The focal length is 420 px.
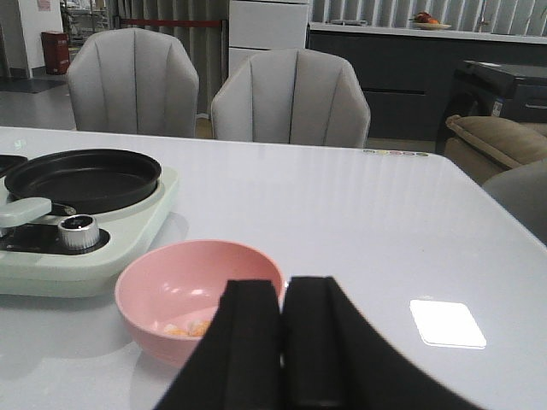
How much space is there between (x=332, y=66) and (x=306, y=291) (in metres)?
1.271

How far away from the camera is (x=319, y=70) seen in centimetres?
130.5

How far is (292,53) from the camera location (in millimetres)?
1339

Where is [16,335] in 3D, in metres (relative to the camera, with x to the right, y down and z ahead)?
(-0.213, 0.117, 0.355)

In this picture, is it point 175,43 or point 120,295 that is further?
point 175,43

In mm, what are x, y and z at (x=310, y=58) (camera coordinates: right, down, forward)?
(123, -428, 1323)

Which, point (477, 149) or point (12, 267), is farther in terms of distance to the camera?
point (477, 149)

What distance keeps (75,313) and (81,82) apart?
142.9cm

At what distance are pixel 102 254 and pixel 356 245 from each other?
0.301 meters

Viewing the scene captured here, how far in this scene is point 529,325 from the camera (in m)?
0.408

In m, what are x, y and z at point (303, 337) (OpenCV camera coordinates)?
(0.007, 0.030, 0.089)

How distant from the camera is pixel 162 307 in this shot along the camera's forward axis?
365mm

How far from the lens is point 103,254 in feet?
1.203

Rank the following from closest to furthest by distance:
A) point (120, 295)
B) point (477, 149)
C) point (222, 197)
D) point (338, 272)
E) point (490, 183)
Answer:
1. point (120, 295)
2. point (338, 272)
3. point (222, 197)
4. point (490, 183)
5. point (477, 149)

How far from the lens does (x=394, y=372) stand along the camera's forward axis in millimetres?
72

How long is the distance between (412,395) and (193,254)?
0.337 metres

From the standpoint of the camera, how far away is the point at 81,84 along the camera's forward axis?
1597 mm

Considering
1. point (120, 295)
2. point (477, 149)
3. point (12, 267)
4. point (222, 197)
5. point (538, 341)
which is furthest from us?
point (477, 149)

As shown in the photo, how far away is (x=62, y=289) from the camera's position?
36.0 cm

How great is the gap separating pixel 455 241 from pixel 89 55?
153.5 cm

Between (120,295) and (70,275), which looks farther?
(70,275)

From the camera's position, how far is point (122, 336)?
360 mm

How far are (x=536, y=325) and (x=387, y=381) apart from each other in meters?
0.424
